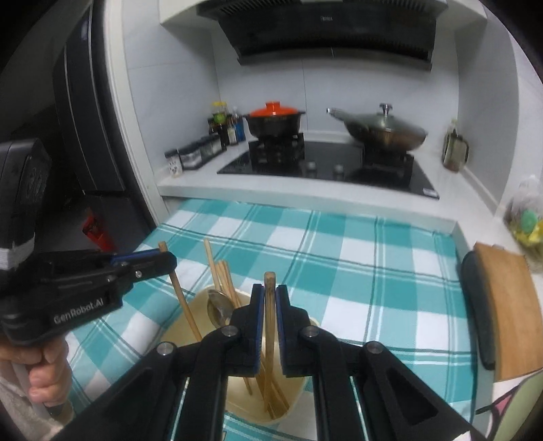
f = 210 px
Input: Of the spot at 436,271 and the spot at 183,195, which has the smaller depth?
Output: spot at 436,271
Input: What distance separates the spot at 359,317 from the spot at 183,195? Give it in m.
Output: 0.674
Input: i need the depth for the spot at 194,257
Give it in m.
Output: 0.475
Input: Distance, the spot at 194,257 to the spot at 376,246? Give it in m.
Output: 0.426
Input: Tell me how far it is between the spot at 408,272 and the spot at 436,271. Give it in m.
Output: 0.079
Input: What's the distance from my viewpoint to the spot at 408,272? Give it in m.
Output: 0.361
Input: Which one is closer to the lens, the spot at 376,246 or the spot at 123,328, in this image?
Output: spot at 123,328
